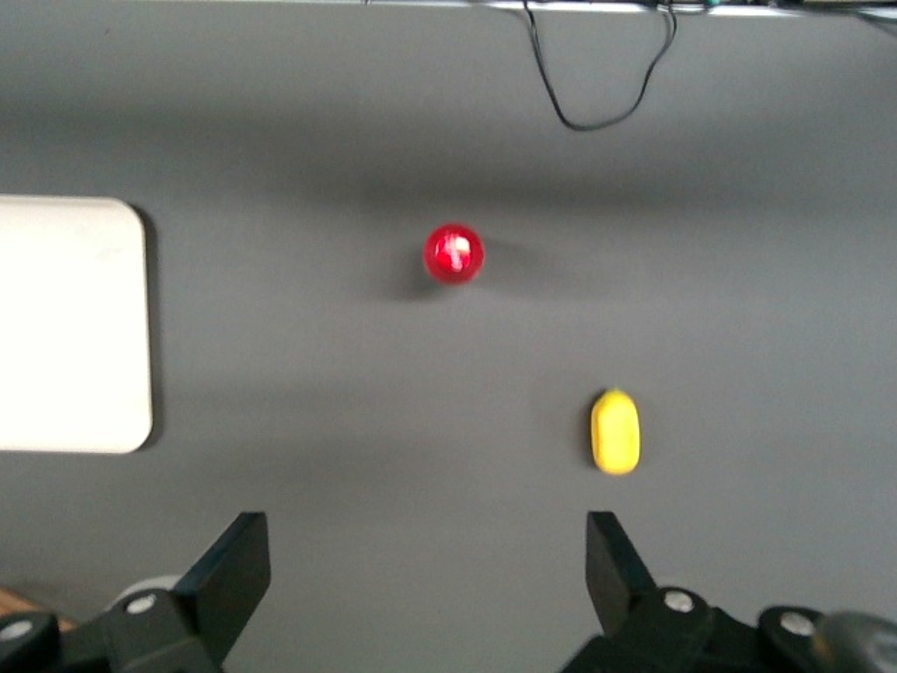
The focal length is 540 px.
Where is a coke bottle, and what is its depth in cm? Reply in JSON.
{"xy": [454, 253], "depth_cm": 40.6}
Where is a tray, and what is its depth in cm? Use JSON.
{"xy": [70, 323], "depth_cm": 56.4}
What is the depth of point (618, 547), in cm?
11.6
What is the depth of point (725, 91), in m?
0.544
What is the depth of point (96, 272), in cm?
55.7
